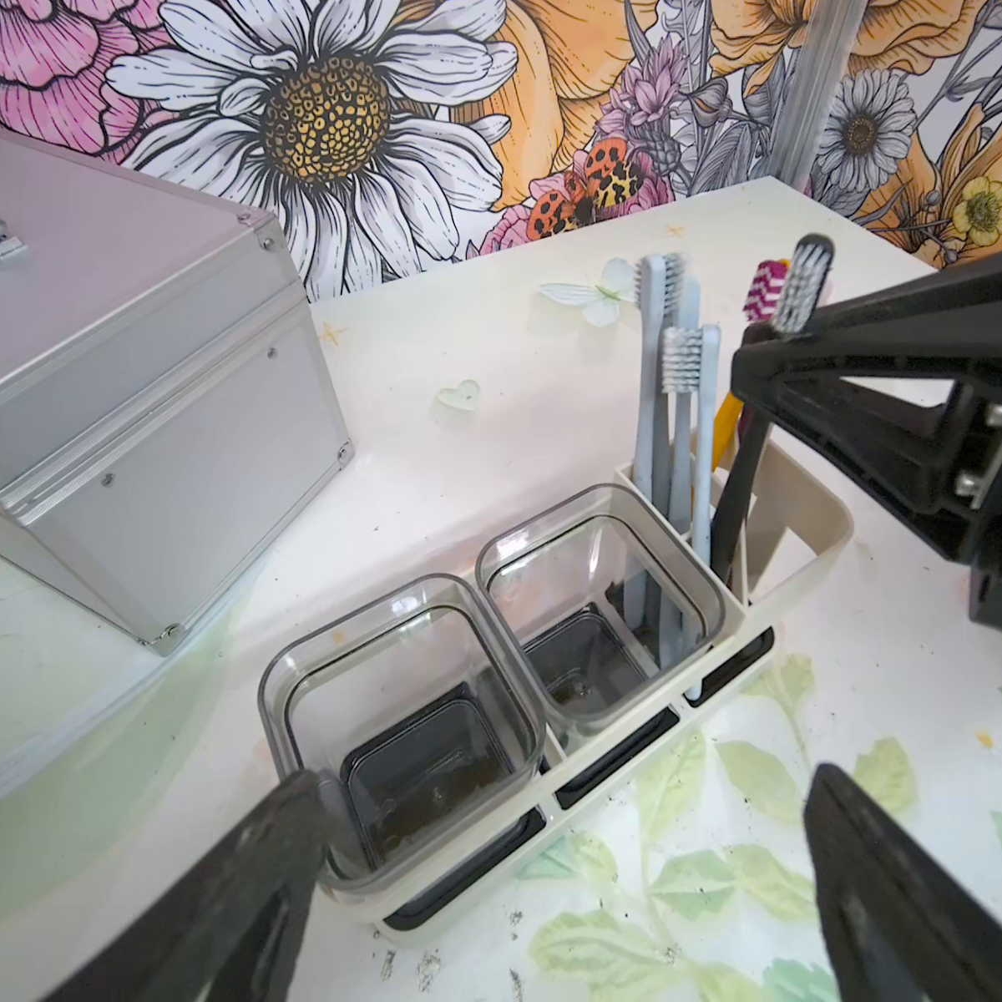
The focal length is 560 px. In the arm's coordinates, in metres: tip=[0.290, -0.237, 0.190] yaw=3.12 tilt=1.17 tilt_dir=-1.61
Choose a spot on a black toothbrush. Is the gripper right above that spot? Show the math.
Black toothbrush: at (812, 255)
Where the gripper would land: (552, 917)
Offset right in the image ~ 0.064 m
Offset up in the image ~ 0.116 m
Image right, in the arm's axes = (cos(yaw), sin(yaw)) = (cos(3.12), sin(3.12)) = (-1.000, 0.022)
Image up, in the arm's axes = (-sin(yaw), cos(yaw)) = (-0.022, -1.000)
Move = offset right * image right + offset up * image up = 0.064 * (-1.000, 0.022) + 0.116 * (-0.022, -1.000) = (-0.067, -0.115) m
Goal = tip + move = (0.290, -0.237) + (-0.067, -0.115) = (0.223, -0.352) m
Distance to move = sqrt((-0.067)**2 + (-0.115)**2) = 0.133 m
Lined up (within 0.02 m)? 0.133 >= 0.02, so no
